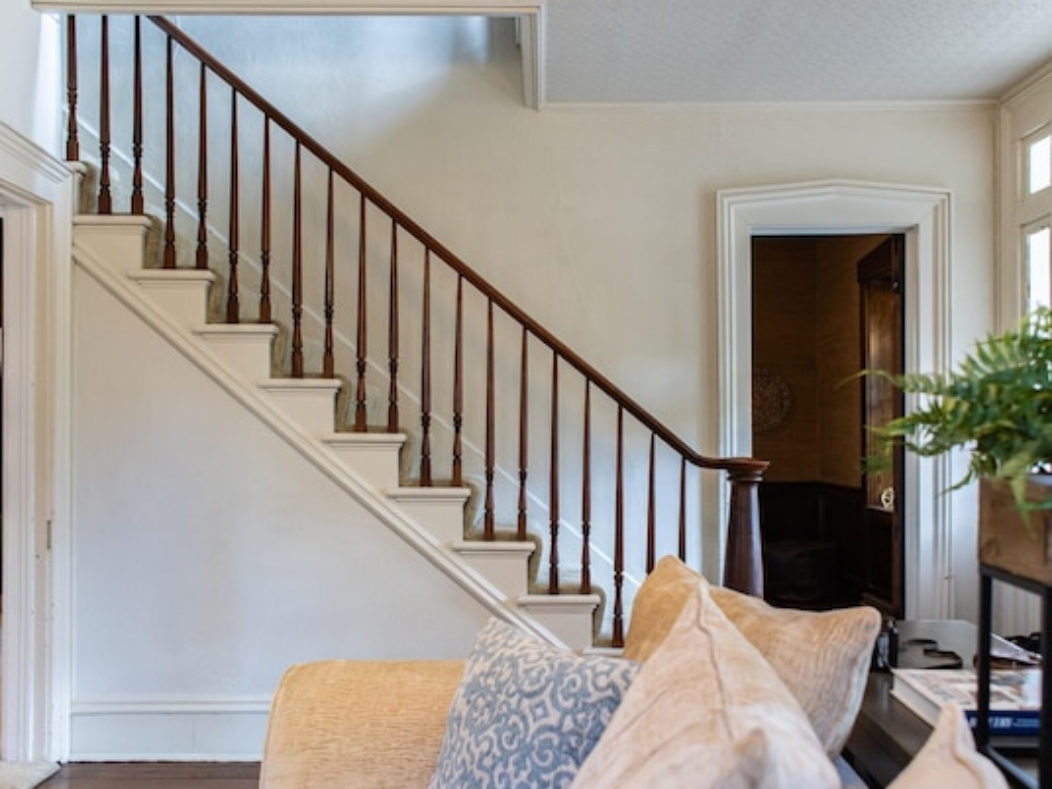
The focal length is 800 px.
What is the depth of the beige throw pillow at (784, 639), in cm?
113.7
